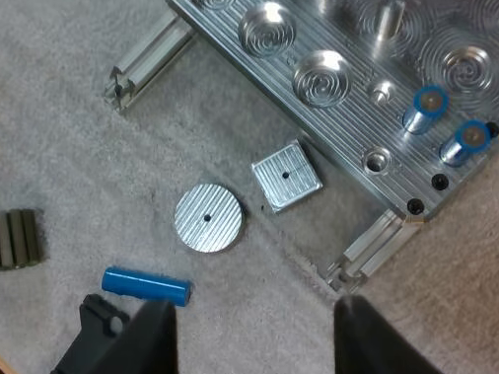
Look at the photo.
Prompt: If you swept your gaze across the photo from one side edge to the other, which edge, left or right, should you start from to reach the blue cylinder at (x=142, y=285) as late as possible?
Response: right

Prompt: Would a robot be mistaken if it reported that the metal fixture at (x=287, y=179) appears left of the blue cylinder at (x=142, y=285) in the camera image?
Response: yes

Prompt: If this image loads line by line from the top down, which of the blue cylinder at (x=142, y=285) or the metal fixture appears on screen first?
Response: the metal fixture

